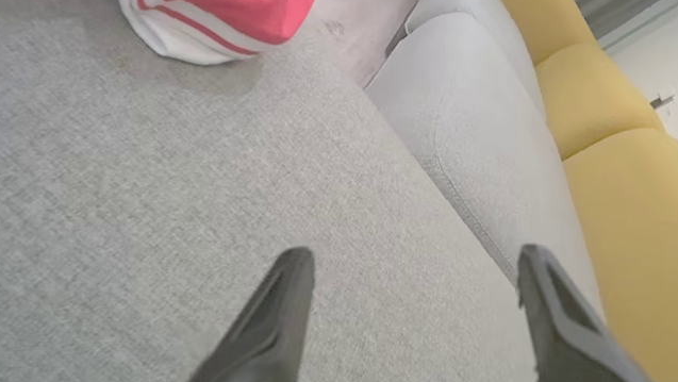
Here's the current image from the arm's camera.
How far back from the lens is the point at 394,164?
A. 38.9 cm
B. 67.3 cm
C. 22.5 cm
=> A
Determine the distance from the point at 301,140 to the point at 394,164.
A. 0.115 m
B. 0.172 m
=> A
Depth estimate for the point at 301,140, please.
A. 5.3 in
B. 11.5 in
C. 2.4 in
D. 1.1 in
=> B
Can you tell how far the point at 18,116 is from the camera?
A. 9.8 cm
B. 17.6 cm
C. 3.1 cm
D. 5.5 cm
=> B
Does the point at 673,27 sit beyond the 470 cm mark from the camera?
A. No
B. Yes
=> A
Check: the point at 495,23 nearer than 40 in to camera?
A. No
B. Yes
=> A
